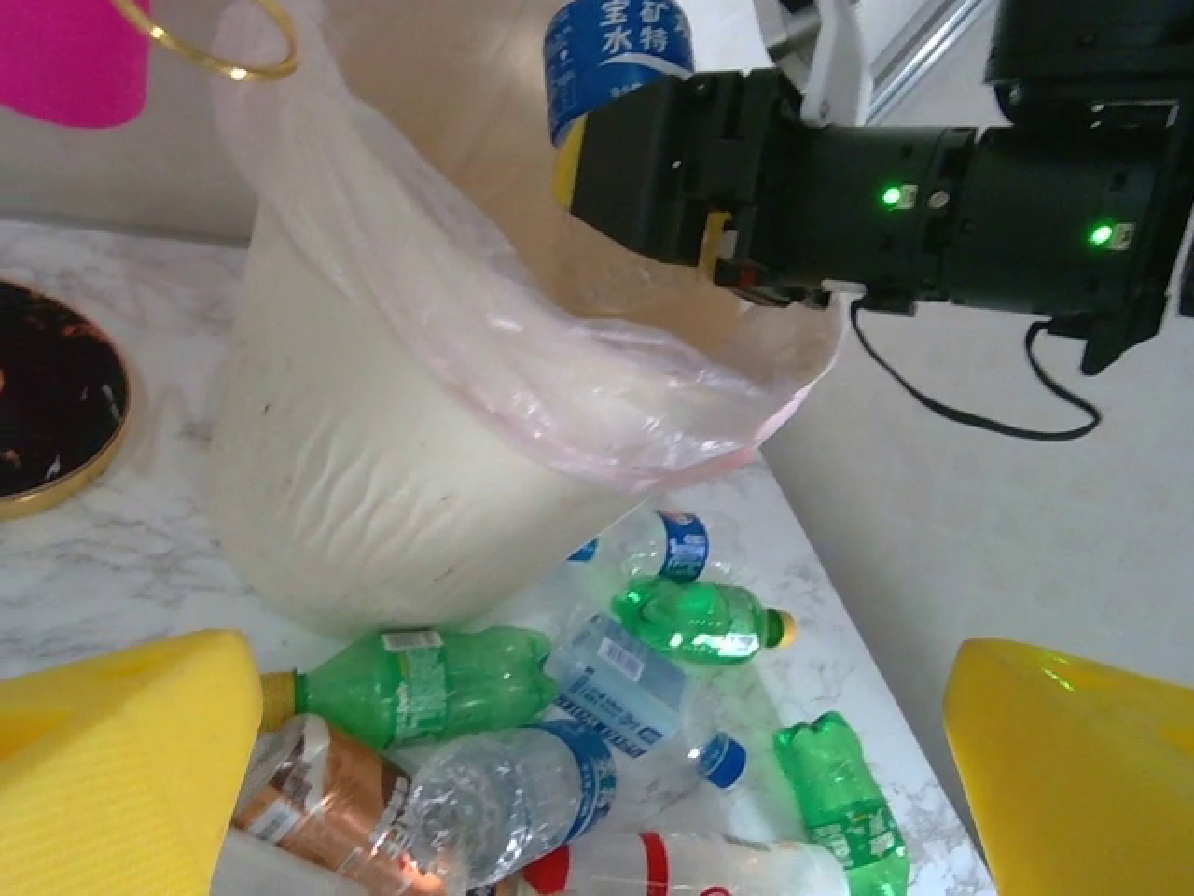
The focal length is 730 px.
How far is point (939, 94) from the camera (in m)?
0.683
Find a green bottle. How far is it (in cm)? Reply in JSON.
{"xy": [844, 807], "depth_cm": 51.3}
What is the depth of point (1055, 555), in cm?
63.0
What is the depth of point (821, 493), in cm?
80.2
